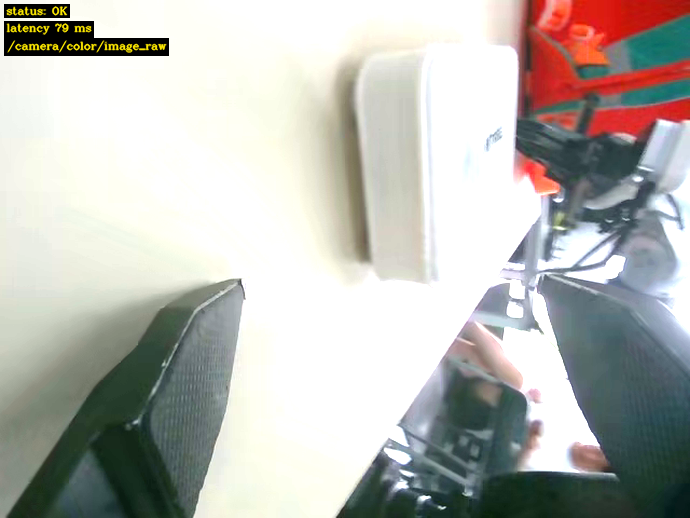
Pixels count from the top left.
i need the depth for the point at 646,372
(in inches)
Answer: Roughly 3 in.
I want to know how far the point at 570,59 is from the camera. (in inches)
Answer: Roughly 15 in.
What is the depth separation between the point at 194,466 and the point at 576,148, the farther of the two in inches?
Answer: Roughly 10 in.
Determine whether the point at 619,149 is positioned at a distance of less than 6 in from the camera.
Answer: Nope.
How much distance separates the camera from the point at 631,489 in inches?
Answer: Roughly 3 in.
